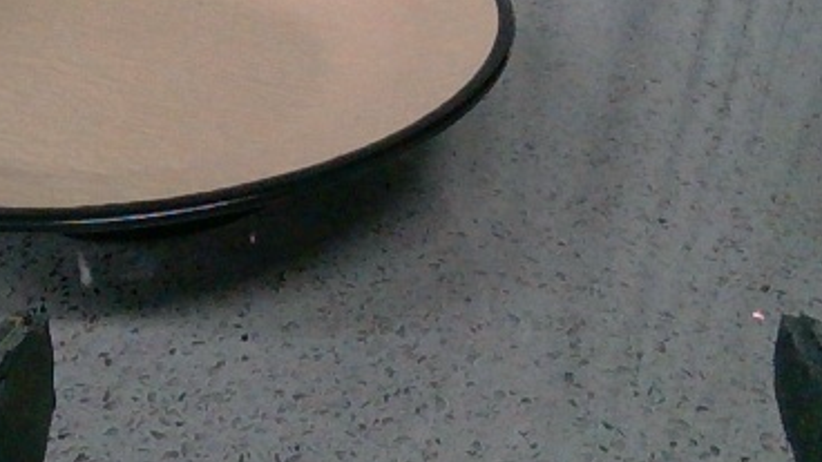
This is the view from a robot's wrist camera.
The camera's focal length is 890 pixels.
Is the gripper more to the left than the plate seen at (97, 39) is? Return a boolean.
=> false
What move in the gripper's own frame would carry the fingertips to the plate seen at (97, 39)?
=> left 0.085 m, down 0.052 m and forward 0.204 m
